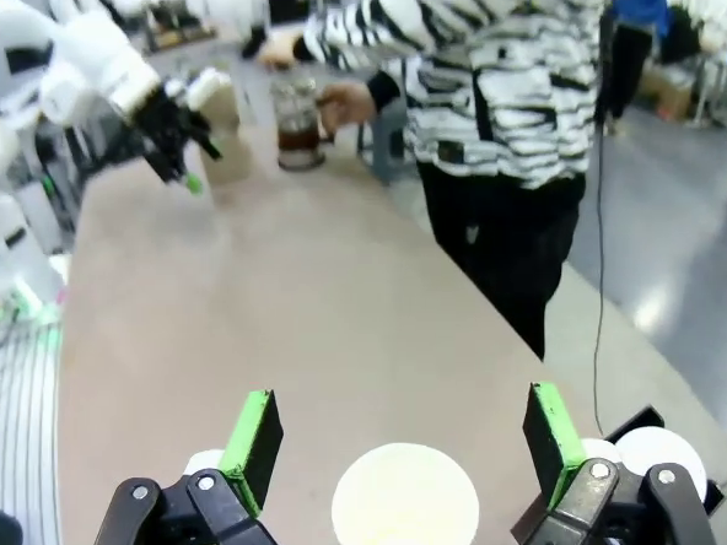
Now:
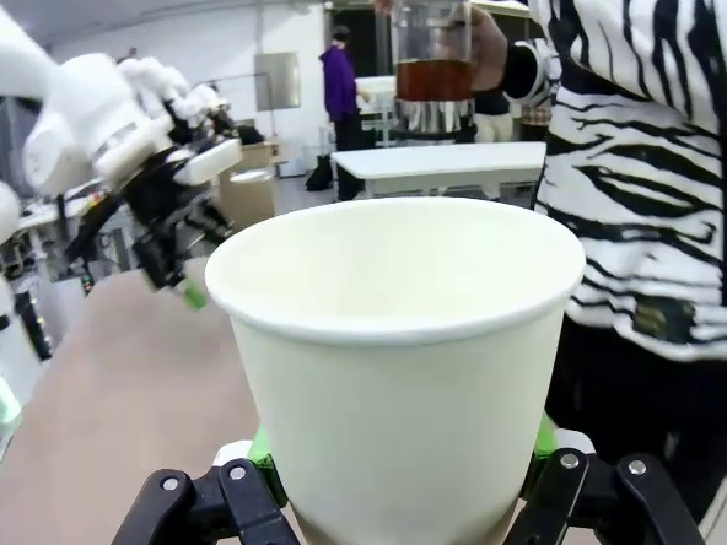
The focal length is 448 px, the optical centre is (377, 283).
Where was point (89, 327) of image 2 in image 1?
[94, 221]
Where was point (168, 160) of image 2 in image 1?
[169, 93]
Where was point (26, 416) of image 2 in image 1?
[68, 299]
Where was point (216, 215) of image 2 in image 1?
[200, 122]
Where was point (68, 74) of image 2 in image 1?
[71, 33]
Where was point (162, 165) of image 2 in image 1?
[167, 98]
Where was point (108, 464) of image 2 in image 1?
[148, 313]
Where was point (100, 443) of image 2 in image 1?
[136, 301]
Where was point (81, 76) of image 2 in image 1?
[87, 36]
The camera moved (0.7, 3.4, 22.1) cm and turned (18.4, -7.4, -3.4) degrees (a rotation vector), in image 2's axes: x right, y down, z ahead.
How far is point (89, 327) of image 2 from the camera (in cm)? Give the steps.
Match in image 1: (94, 221)
Lens distortion: too large to triangulate
Depth ≈ 62.8 cm
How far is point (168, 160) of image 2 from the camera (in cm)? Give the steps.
Match in image 1: (169, 93)
Lens distortion: too large to triangulate
Depth ≈ 42.1 cm
